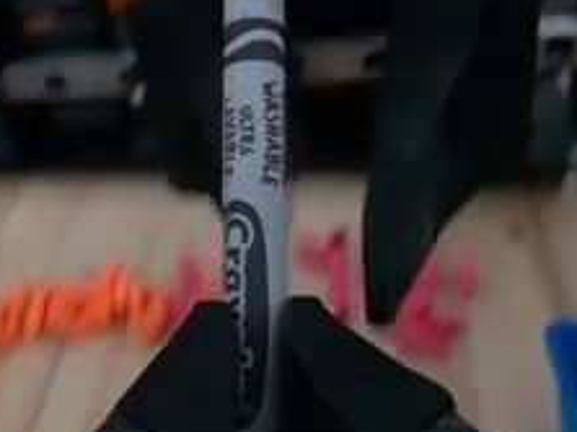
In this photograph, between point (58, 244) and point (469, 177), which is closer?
point (469, 177)

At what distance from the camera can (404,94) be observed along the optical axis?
0.164m

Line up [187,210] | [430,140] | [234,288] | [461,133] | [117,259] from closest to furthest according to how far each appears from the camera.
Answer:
[234,288]
[430,140]
[461,133]
[117,259]
[187,210]

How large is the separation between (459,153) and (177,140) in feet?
0.210

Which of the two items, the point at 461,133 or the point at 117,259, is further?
the point at 117,259

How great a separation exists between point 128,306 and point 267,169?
350 mm

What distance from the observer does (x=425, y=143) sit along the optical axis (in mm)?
157

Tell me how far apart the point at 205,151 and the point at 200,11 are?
0.032 meters

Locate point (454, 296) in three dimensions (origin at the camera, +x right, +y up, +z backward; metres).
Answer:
(0.085, -0.042, -0.454)

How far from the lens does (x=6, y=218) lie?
526 mm

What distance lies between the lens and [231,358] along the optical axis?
8.7cm

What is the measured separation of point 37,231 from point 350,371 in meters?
0.461

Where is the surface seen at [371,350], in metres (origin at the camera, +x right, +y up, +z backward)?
(0.009, -0.014, -0.091)

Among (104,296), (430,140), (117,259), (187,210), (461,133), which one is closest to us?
(430,140)

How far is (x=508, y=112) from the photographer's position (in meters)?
0.192

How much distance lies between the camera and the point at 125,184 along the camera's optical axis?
550 mm

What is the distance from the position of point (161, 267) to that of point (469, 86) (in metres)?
0.328

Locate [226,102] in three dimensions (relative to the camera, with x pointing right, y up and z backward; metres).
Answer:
(-0.009, 0.015, -0.112)

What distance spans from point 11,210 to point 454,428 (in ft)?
1.642

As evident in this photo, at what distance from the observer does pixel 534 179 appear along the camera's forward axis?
0.533 meters

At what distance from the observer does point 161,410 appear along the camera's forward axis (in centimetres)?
7.2

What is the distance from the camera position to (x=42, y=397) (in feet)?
1.332

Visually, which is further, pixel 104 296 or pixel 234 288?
pixel 104 296
